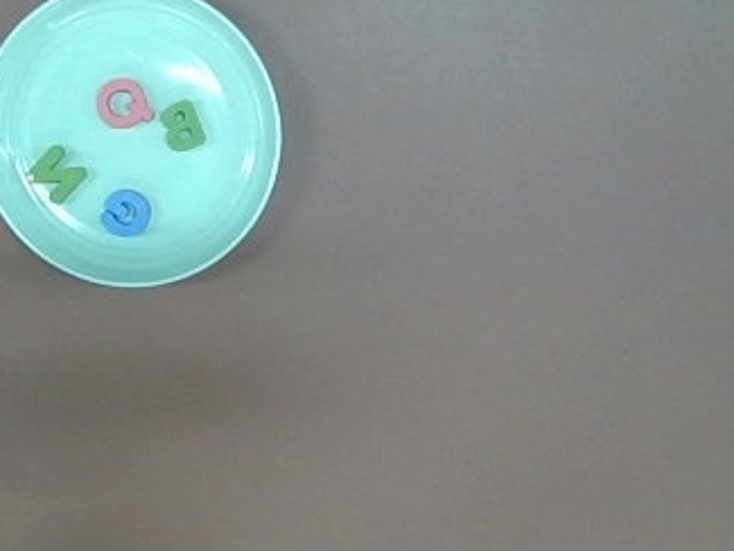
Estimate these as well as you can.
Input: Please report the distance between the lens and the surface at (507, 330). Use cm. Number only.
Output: 62.6
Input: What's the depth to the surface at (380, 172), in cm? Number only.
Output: 59.8
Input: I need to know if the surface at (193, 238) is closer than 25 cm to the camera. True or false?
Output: false
